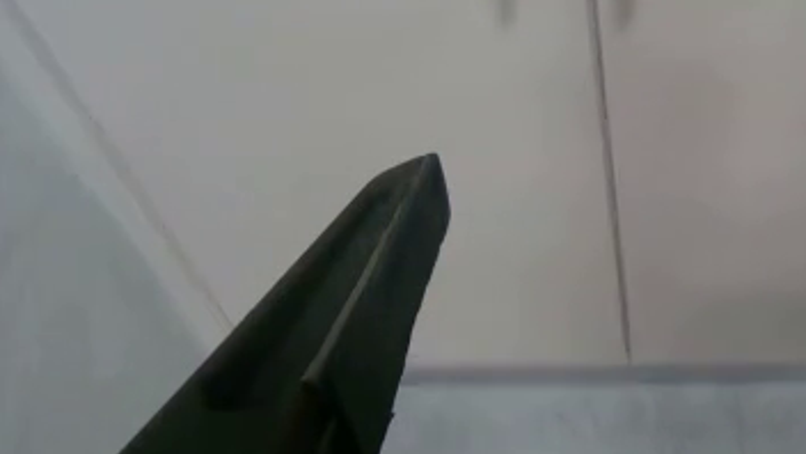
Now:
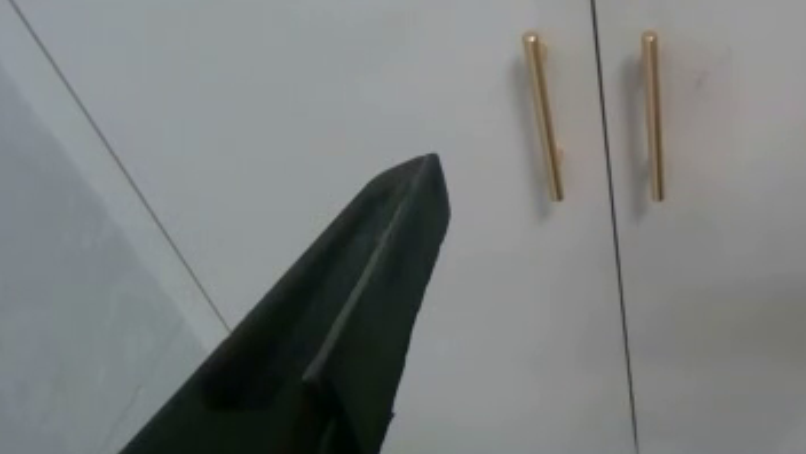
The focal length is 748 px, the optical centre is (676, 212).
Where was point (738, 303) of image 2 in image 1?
[748, 121]
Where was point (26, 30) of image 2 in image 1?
out of view
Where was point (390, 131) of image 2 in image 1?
out of view
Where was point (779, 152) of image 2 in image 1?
out of view
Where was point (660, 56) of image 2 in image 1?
out of view
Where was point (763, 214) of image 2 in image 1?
out of view
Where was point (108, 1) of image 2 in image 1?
out of view
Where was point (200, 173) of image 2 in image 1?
out of view
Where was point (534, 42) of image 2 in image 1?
out of view
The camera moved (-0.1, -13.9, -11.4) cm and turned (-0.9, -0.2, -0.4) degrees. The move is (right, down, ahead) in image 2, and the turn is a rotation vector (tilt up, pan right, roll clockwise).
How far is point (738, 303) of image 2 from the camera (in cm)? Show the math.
Same point in image 1: (748, 121)
Lens distortion: small
Corrected for the turn = (748, 121) rotated by (0.9, 0.2, 0.4) degrees = (751, 110)
Shift in y = 110 − 303 = -193 px
Pixels from centre = 110 − 212 = -102 px
Depth = (focal length × move down − pixels from centre × move ahead) / shift = (748 × (-13.9) − (-102) × (-11.4)) / (-193) = (-10397.2 − 1162.8) / (-193) = -11560 / (-193) = 59.9 cm
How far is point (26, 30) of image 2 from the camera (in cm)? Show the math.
Same point in image 1: out of view, so can't triangulate
Estimated depth ≈ 43.6 cm
